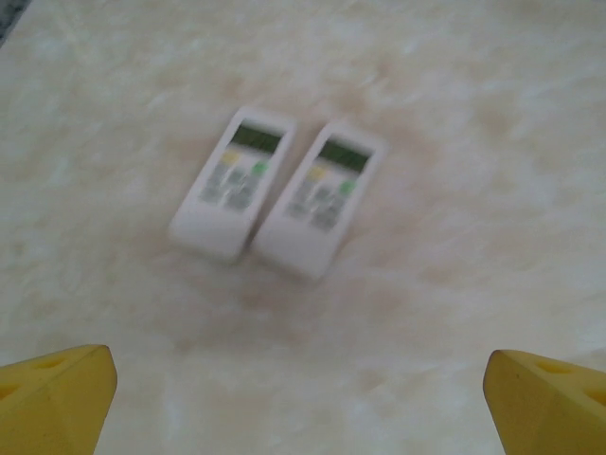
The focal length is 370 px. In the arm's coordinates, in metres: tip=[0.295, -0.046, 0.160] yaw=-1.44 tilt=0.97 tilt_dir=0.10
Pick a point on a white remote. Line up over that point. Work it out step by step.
White remote: at (215, 217)
Going straight down, the gripper lands at: (286, 409)
Error right in the image: about -0.057 m
Error up in the image: about 0.128 m
Image right, in the arm's axes = (cos(yaw), sin(yaw)) = (cos(-1.44), sin(-1.44)) = (0.130, -0.991)
Image up, in the arm's axes = (-sin(yaw), cos(yaw)) = (0.991, 0.130)
Move = error right * image right + error up * image up = -0.057 * (0.130, -0.991) + 0.128 * (0.991, 0.130) = (0.119, 0.073) m
Target = tip + move = (0.295, -0.046) + (0.119, 0.073) = (0.414, 0.027) m
Distance to move = sqrt(0.119^2 + 0.073^2) = 0.140 m
Already lined up (within 0.02 m)? 0.140 >= 0.02, so no
